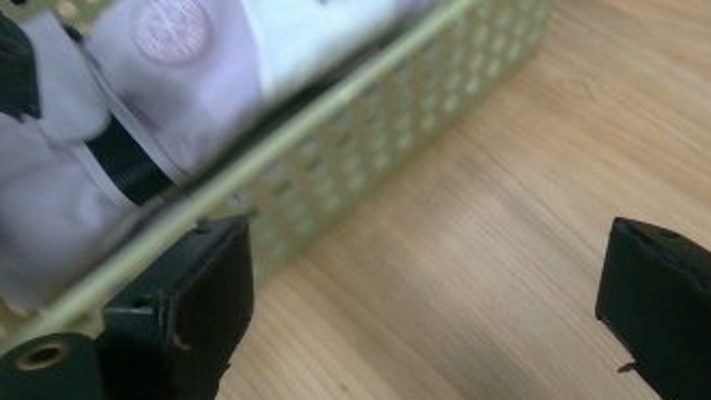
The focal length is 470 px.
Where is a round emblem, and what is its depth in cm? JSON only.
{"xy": [170, 20], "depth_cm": 18.8}
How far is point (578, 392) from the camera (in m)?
0.179
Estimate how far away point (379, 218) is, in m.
0.220
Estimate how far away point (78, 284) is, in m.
0.175
